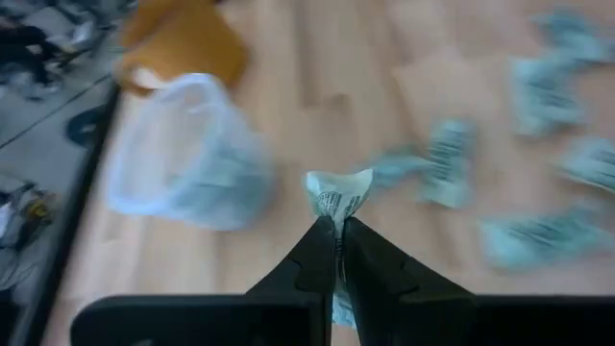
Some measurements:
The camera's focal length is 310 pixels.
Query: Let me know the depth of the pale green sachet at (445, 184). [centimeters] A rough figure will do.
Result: 18 centimeters
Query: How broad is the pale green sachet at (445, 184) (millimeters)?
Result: 24 millimeters
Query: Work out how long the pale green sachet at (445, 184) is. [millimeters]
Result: 53 millimeters
